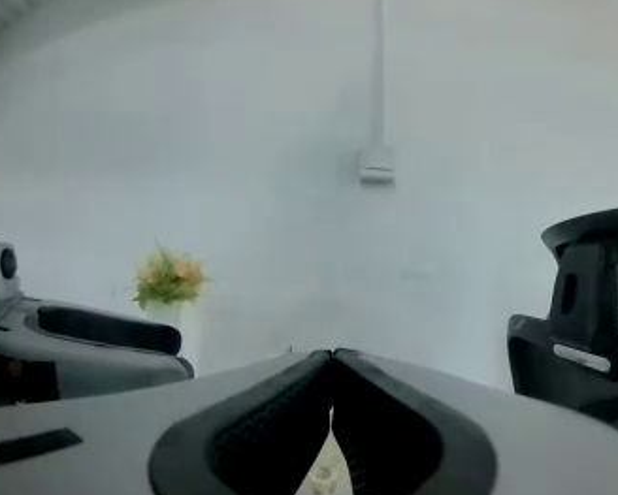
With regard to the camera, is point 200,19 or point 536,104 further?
point 200,19

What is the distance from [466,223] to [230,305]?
1.963 feet

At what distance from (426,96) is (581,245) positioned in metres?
0.552

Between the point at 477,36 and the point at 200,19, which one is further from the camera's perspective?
the point at 200,19

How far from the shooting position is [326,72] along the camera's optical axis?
68.3cm

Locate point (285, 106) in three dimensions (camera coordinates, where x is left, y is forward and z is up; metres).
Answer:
(0.069, 0.700, 0.377)

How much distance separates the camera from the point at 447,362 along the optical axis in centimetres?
59.7

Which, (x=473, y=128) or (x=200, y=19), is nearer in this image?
(x=473, y=128)

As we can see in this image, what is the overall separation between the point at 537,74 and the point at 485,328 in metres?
0.730

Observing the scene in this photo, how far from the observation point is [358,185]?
656 mm

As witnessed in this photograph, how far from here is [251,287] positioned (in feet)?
2.269

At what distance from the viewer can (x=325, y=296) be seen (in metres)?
0.659

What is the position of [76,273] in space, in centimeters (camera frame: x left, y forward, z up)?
(75.5, 80.0, -10.7)

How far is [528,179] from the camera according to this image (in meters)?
0.575

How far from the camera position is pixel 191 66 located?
0.767 m

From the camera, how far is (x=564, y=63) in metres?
0.547

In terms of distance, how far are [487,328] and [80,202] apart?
4.062ft
